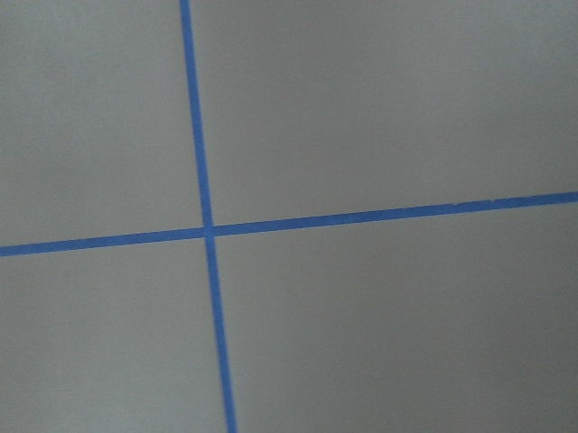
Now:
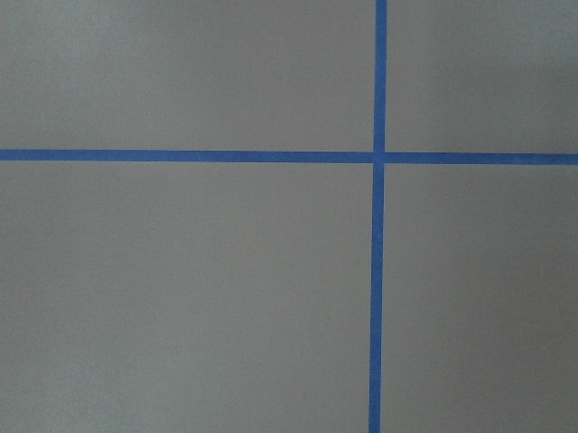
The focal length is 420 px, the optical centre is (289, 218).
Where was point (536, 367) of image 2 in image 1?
[405, 401]
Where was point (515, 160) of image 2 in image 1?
[361, 214]
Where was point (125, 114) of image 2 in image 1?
[22, 212]
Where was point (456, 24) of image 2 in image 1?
[295, 100]
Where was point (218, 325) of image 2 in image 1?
[118, 389]
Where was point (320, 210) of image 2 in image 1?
[194, 278]
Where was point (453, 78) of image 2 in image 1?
[298, 147]
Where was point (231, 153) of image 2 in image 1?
[113, 237]
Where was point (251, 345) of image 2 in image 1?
[148, 405]
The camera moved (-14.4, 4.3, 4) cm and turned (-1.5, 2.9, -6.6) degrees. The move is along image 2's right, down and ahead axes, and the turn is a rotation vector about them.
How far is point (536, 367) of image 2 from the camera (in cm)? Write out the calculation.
Same point in image 1: (405, 401)
Lens distortion: small
Corrected for the turn = (405, 401) rotated by (1.5, -2.9, 6.6) degrees = (361, 397)
Disparity in x = 361 − 536 = -175 px
Pixels from centre = 361 − 289 = 72 px
Depth = (focal length × move right − pixels from centre × move ahead) ÷ disparity = (420 × (-14.4) − 72 × 4) ÷ (-175) = (-6048 − 288) ÷ (-175) = -6336 ÷ (-175) = 36.2 cm
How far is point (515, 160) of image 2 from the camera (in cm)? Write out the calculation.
Same point in image 1: (361, 214)
Lens distortion: small
Corrected for the turn = (361, 214) rotated by (1.5, -2.9, 6.6) degrees = (340, 210)
Disparity in x = 340 − 515 = -175 px
Pixels from centre = 340 − 289 = 51 px
Depth = (focal length × move right − pixels from centre × move ahead) ÷ disparity = (420 × (-14.4) − 51 × 4) ÷ (-175) = (-6048 − 204) ÷ (-175) = -6252 ÷ (-175) = 35.7 cm
